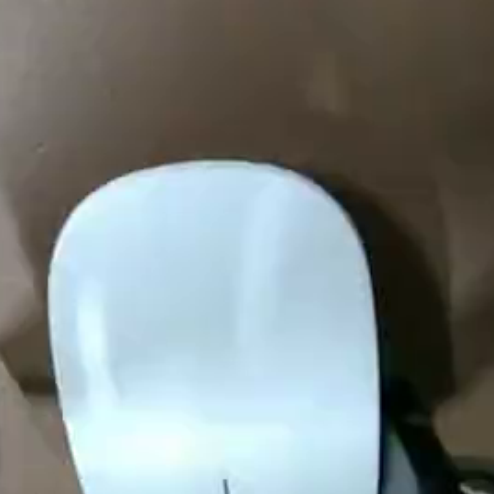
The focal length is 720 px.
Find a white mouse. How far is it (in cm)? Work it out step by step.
Position in the image: (214, 323)
Edge pixels: (58, 381), (377, 363)
Size in the image = √((377 − 58)² + (381 − 363)²) = 320 px
True size ≈ 5.7 cm
Distance = focal length × true size / size in the image = 720 × 5.7 / 320 = 12.8 cm
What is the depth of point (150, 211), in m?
0.120
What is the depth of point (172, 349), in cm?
12.4
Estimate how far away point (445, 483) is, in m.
0.105
